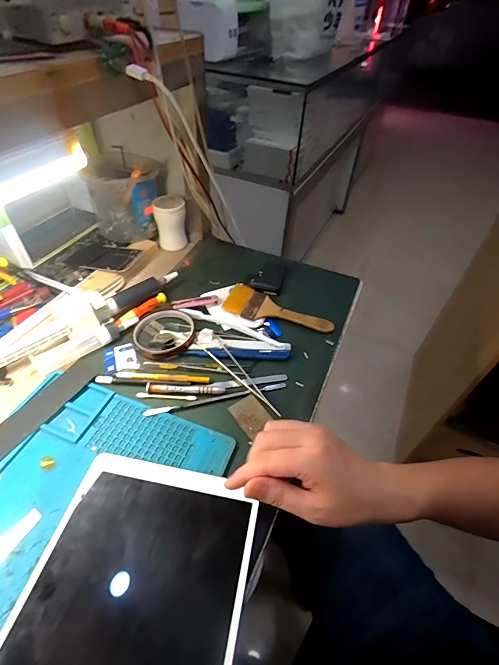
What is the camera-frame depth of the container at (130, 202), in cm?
60.9
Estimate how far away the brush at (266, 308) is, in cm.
51.4
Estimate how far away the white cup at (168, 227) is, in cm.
62.2
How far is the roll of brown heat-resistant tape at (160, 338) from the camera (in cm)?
47.9
